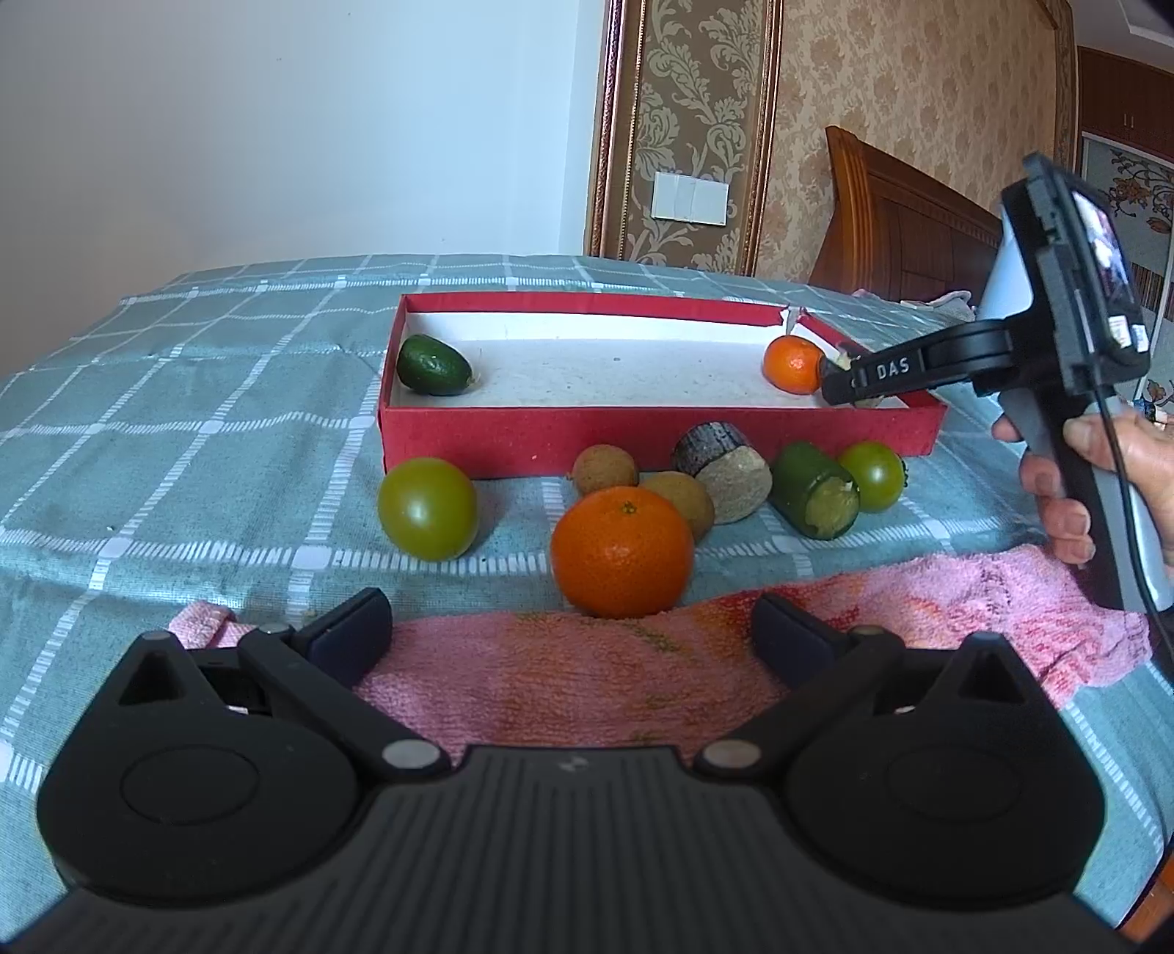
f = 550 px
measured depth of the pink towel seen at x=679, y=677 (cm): 13
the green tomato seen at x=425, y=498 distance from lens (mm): 167
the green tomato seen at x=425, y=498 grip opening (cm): 3
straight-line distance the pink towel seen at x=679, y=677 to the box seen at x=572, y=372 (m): 0.24
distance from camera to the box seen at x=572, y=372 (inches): 13
